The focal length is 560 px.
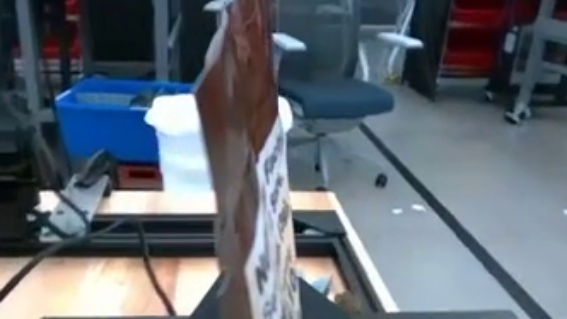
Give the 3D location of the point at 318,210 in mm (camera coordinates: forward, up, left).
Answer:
(711, -66, -42)

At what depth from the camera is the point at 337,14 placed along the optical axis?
3077 millimetres

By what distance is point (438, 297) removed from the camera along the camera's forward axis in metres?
1.957

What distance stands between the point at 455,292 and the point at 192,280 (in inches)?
64.16

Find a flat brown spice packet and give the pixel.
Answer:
(251, 185)

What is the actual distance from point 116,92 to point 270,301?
2.218 metres

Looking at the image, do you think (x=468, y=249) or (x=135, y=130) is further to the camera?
(x=468, y=249)

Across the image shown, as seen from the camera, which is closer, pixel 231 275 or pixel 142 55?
pixel 231 275

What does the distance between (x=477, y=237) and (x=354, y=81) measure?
3.198 ft

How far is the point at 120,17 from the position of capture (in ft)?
11.472

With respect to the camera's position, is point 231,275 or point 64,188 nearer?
point 231,275

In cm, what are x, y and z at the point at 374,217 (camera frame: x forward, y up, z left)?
(252.8, -26.4, -39.7)

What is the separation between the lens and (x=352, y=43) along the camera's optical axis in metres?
3.032

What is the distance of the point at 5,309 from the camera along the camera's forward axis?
1.617 feet

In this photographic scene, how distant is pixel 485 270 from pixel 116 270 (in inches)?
73.28

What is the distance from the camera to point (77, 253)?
0.594 metres

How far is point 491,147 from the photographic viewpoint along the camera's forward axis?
3.552 metres

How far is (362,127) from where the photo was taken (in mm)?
3823
